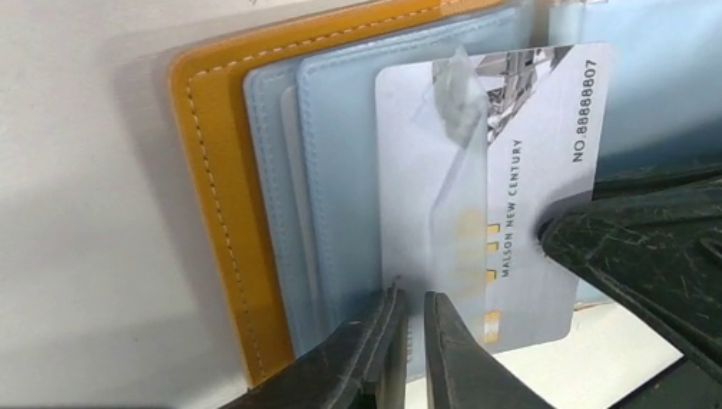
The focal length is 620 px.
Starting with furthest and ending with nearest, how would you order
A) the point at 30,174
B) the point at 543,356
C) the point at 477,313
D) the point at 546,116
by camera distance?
1. the point at 543,356
2. the point at 477,313
3. the point at 546,116
4. the point at 30,174

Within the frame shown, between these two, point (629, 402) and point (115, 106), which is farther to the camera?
point (629, 402)

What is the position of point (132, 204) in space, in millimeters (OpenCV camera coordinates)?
(-42, 0, 121)

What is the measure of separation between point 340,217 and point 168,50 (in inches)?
1.88

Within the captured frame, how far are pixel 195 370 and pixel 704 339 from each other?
119 millimetres

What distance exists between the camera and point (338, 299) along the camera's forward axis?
0.14 m

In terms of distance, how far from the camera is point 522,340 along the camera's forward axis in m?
0.17

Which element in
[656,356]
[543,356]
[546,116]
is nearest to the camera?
[546,116]

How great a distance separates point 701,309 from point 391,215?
77mm

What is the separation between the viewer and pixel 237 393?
5.93 inches

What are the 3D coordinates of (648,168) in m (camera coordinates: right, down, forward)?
(0.071, -0.009, 0.147)

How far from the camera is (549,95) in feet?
0.45

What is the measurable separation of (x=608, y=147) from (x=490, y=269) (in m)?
0.04

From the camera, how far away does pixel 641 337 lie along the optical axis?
0.24 metres

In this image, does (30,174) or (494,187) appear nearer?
(30,174)

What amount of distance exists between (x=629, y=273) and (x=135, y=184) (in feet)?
0.36

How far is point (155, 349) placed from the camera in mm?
135

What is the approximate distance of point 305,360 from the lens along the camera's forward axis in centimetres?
9.8

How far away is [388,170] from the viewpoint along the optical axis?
0.14 meters

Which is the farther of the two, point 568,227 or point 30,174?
point 568,227

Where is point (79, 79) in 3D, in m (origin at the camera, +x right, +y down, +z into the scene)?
(-0.046, -0.020, 0.108)

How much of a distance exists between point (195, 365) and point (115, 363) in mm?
17

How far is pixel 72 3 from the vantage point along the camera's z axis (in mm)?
104
